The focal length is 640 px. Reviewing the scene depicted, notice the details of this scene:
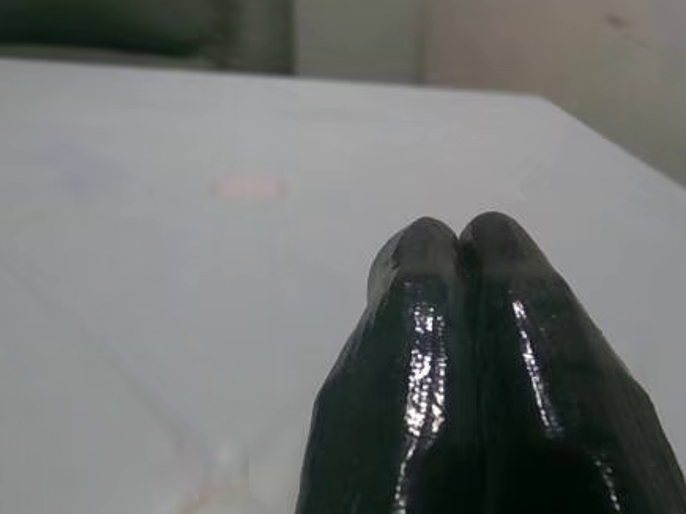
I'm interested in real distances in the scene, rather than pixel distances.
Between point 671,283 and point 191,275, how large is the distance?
26.7 cm

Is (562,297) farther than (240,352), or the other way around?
(240,352)

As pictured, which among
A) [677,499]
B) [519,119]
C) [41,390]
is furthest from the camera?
[519,119]

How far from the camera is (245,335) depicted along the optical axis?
0.285 metres

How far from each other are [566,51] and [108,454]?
90.6cm

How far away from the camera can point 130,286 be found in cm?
31.5

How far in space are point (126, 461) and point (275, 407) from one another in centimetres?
5.2

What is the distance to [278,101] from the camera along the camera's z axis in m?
0.809

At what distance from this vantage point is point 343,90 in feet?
2.558

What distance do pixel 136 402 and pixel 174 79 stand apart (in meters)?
0.693

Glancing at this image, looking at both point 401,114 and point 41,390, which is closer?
point 41,390

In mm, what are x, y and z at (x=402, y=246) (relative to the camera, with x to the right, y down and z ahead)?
(8, -2, 87)

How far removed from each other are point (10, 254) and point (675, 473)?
340 mm

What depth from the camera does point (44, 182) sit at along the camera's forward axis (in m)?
0.426

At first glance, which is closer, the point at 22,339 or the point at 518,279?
the point at 518,279

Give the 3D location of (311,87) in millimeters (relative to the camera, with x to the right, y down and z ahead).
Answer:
(-38, -212, 797)

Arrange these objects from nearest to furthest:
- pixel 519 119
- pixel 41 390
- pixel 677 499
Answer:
pixel 677 499 → pixel 41 390 → pixel 519 119

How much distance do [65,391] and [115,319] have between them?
49mm

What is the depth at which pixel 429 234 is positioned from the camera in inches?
3.55

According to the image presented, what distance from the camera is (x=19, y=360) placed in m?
0.261

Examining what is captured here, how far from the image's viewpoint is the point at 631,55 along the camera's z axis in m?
0.799

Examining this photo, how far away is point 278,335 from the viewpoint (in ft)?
0.938

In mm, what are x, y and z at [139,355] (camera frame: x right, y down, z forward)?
(-80, 38, 267)
